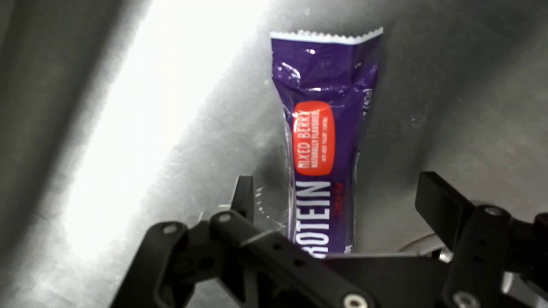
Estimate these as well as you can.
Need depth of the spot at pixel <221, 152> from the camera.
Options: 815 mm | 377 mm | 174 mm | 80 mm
174 mm
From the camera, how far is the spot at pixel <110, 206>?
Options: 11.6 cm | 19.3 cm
19.3 cm
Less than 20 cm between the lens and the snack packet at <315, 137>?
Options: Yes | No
Yes
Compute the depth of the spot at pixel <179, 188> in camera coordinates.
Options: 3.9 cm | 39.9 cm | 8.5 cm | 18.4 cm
18.4 cm
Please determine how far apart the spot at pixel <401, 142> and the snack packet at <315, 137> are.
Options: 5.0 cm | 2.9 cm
5.0 cm
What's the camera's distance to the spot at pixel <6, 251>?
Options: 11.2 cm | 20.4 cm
20.4 cm
